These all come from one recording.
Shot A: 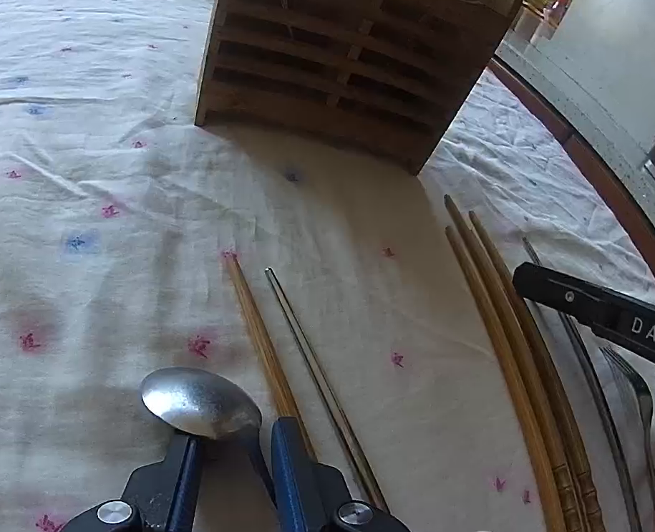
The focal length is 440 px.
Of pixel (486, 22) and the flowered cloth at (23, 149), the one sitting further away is pixel (486, 22).
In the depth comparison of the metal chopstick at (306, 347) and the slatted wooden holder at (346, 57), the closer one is the metal chopstick.
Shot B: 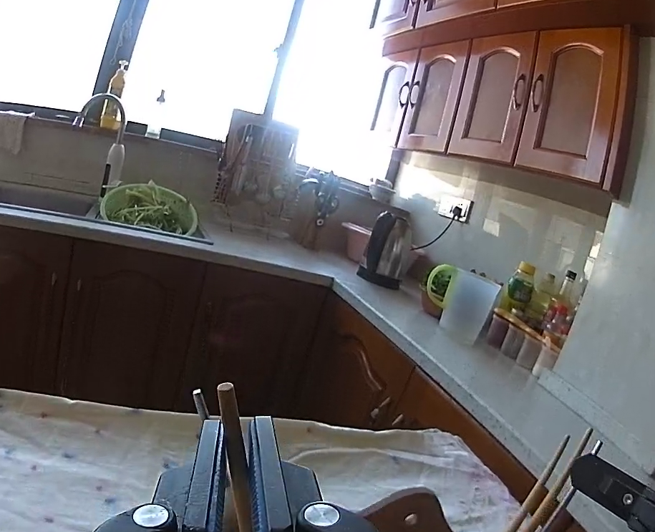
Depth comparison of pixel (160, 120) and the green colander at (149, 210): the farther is pixel (160, 120).
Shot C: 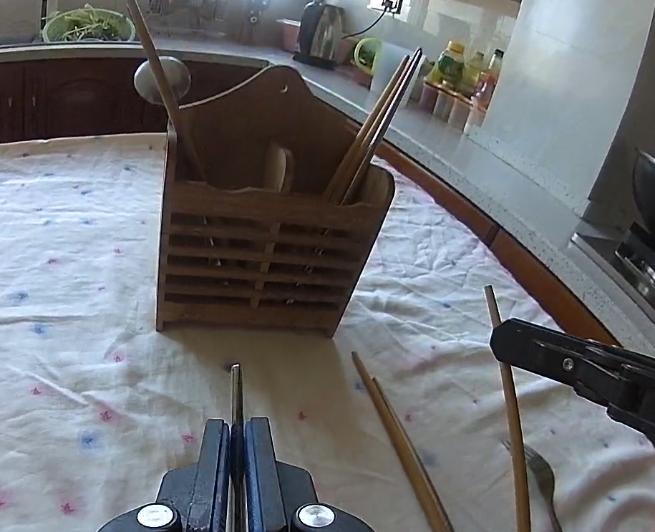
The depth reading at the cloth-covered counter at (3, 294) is 10.6 in.
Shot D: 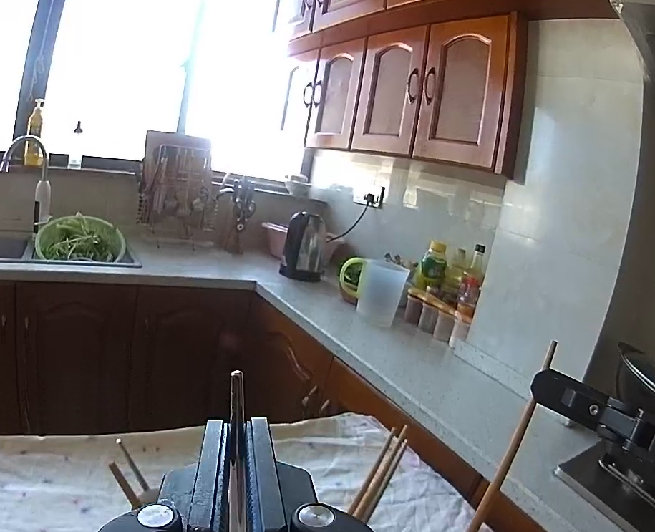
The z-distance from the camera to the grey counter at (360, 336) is 41.8 in.
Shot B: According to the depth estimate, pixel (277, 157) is 59.5 in from the camera.
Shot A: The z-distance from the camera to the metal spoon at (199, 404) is 4.5 in.
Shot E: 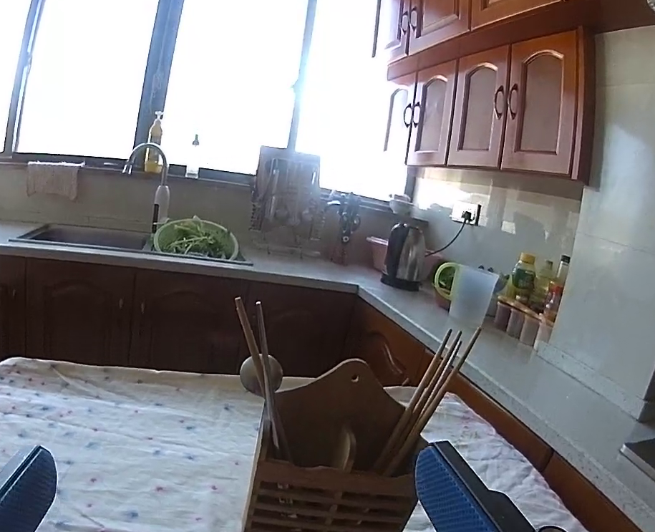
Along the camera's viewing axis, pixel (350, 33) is 81.6 in out.
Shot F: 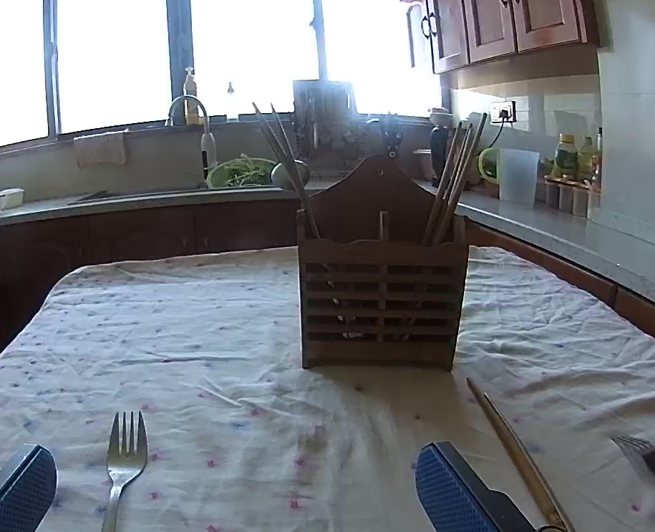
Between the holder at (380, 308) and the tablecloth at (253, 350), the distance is 5.1 in.
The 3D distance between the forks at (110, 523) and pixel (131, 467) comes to 2.0 in.
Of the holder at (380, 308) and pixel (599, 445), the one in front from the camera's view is pixel (599, 445).
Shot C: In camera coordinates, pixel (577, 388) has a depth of 6.0 in.
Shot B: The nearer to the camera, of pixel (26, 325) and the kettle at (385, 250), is pixel (26, 325).
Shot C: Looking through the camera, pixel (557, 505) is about 10.7 in away.
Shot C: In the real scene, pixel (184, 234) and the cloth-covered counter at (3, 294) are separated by 6.3 in, point to point.
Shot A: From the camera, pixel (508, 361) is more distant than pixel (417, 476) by 2.1 in.
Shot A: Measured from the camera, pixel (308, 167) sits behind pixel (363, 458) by 3.7 in.
